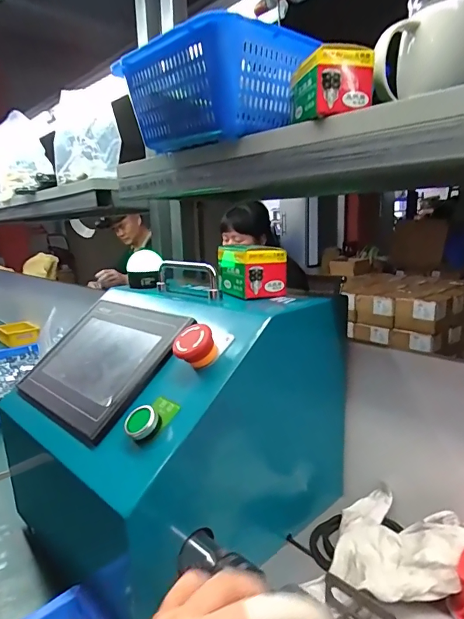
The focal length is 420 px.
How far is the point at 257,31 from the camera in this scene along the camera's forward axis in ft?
1.330

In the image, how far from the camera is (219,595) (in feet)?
0.737

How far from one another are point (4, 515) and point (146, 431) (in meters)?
0.370

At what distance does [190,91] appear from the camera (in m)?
0.441

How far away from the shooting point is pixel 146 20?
781 mm

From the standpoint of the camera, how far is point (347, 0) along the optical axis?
0.943 m

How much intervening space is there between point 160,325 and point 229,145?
0.682 feet

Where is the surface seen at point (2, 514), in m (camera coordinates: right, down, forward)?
(-0.308, 0.275, 0.559)

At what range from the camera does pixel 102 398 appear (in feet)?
1.312

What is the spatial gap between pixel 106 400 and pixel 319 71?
342mm

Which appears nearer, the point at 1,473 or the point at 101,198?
the point at 1,473

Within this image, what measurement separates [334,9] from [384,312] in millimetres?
1414

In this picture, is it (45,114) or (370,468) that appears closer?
(370,468)

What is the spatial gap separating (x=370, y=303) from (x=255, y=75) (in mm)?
1862

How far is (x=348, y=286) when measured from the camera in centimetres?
234.3

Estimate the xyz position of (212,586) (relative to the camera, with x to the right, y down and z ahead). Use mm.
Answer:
(-11, 156, 229)

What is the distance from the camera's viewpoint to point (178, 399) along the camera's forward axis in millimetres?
365

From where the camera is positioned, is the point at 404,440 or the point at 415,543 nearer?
the point at 415,543

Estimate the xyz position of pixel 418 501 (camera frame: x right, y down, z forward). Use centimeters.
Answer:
(20.8, 21.5, 45.6)

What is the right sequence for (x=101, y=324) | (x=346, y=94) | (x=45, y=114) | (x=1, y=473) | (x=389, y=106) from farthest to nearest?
(x=45, y=114), (x=1, y=473), (x=101, y=324), (x=346, y=94), (x=389, y=106)

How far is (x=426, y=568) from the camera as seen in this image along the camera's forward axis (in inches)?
14.19

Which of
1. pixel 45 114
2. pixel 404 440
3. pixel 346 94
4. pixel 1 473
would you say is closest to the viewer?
pixel 346 94

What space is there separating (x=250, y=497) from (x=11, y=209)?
98.5cm
